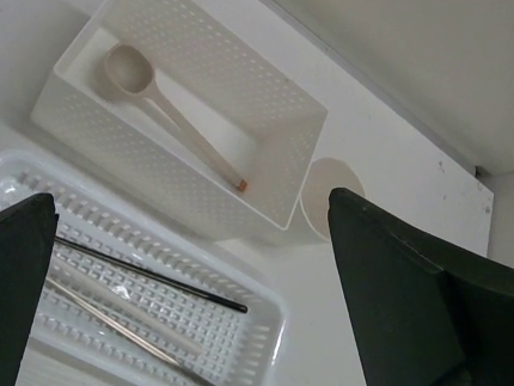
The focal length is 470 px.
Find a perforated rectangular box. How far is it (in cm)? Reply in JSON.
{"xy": [246, 106], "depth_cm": 44.6}
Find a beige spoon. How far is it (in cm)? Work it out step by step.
Pixel: (129, 71)
Opposite edges: (109, 50), (245, 186)
Size in the image = √((245 - 109)² + (186 - 50)²) = 192 px
Real size ≈ 17.5 cm
Depth = focal length × real size / size in the image = 470 × 17.5 / 192 = 42.8 cm
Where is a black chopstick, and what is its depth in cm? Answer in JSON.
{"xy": [66, 243], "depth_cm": 35.9}
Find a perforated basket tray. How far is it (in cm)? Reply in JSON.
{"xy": [242, 342], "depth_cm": 41.1}
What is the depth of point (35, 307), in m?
0.130
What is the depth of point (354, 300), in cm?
12.4
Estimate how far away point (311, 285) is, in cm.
46.6
